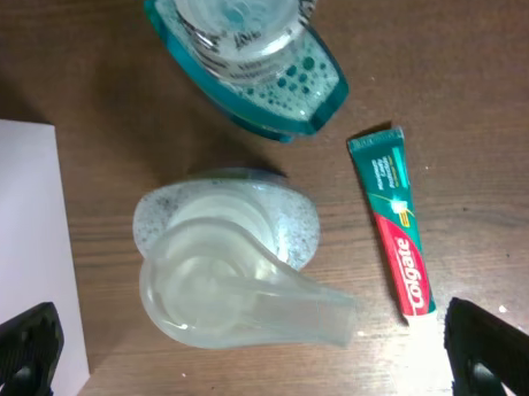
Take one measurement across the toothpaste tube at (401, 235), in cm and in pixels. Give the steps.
True size: about 12.6 cm
Endpoints: (373, 133), (425, 318)
Size in the image = sqrt((425 - 373)^2 + (318 - 133)^2) = 192 px
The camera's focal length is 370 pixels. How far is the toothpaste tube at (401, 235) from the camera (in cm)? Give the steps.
Distance = focal length * true size / size in the image = 370 * 12.6 / 192 = 24.3 cm
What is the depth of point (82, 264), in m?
0.27
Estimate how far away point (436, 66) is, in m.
0.24
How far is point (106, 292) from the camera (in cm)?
27.1
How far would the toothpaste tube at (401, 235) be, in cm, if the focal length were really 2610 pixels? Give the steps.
Distance = focal length * true size / size in the image = 2610 * 12.6 / 192 = 171.3 cm
